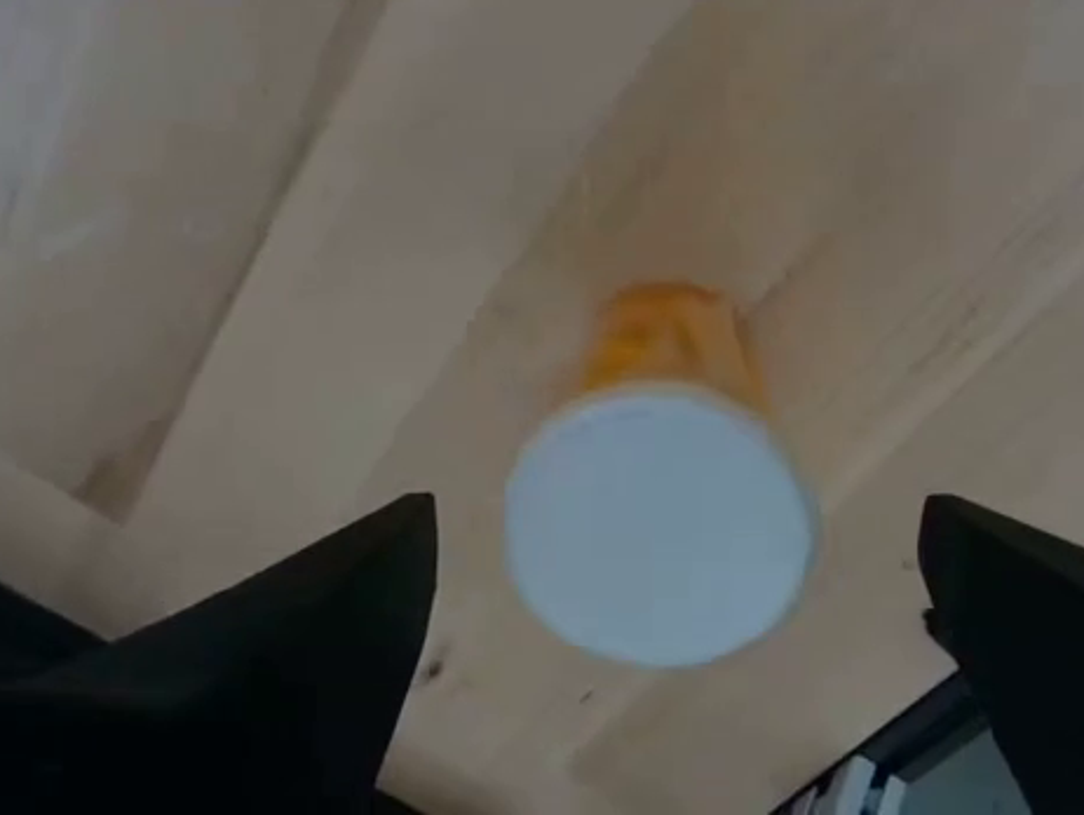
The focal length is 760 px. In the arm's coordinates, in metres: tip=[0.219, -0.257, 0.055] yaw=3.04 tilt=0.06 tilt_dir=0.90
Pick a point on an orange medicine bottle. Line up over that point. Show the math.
Orange medicine bottle: pixel (662, 522)
Spot straight below the gripper: (692, 532)
Offset right in the image: about -0.004 m
Offset up in the image: about 0.004 m
Image right, in the arm's axes = (cos(yaw), sin(yaw)) = (cos(3.04), sin(3.04)) = (-0.995, 0.101)
Image up, in the arm's axes = (-sin(yaw), cos(yaw)) = (-0.101, -0.995)
Move = offset right * image right + offset up * image up = -0.004 * (-0.995, 0.101) + 0.004 * (-0.101, -0.995) = (0.004, -0.004) m
Target = tip + move = (0.219, -0.257) + (0.004, -0.004) = (0.223, -0.261) m
Length of the move = sqrt(0.004^2 + (-0.004)^2) = 0.006 m
Lined up before moving (within 0.02 m)? 0.006 < 0.02, so yes
